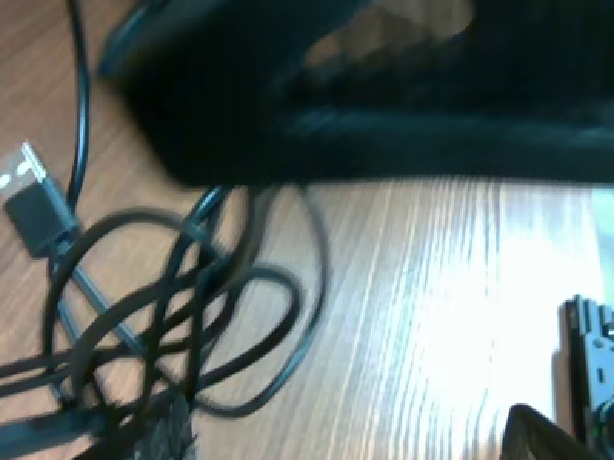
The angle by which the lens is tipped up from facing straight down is 37 deg.
